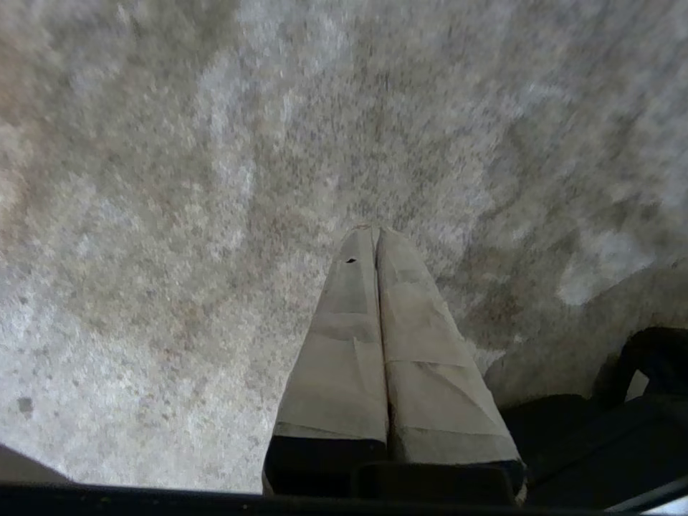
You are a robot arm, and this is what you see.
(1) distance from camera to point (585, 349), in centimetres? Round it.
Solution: 51 centimetres.
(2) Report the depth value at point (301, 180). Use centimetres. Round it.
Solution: 46 centimetres.
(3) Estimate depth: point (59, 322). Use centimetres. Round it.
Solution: 50 centimetres.
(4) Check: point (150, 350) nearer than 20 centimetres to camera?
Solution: No.
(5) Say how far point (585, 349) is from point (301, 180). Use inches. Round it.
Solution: 14 inches.
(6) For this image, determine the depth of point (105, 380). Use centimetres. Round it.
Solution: 52 centimetres.
